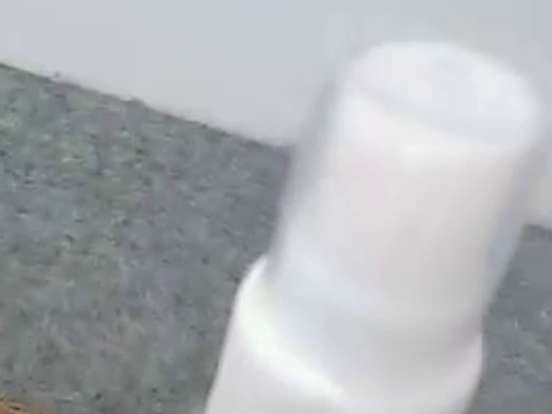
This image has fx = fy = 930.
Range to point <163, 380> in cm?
The depth is 39.3 centimeters.
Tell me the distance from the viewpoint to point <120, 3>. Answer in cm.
Estimated at 49.6 centimeters.
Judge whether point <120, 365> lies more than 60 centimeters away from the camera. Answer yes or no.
No.
